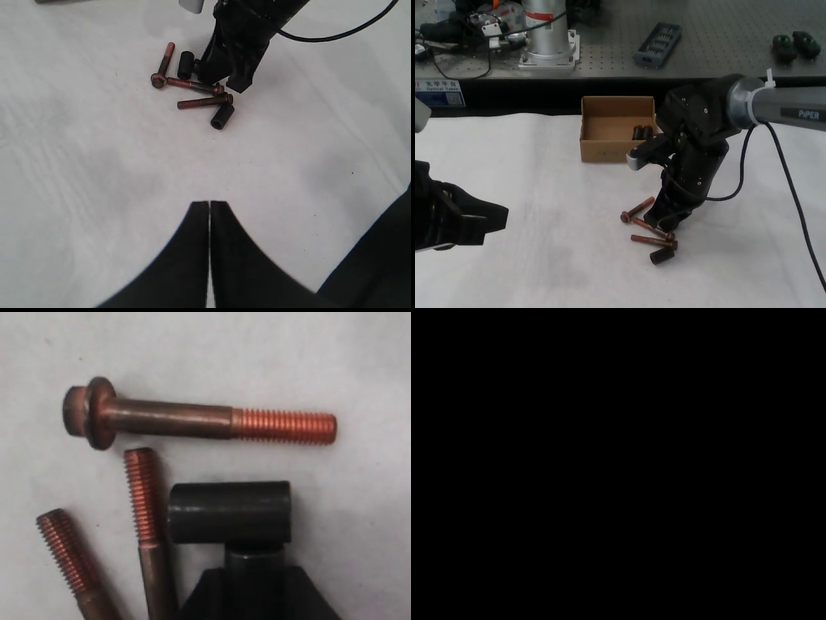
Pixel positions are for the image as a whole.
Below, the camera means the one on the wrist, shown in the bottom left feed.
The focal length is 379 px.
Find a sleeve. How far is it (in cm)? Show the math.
Location: (254, 608)
Edges: (227, 603), (282, 603)
Size in the image = 282 − 227 = 55 px
Actual size ≈ 1.5 cm
Distance = focal length × actual size / size in the image = 379 × 1.5 / 55 = 10.3 cm
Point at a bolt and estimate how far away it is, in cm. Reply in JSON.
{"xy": [201, 420], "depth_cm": 10.5}
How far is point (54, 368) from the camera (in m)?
0.114
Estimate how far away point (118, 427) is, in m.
0.105
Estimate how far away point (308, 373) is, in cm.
10.9
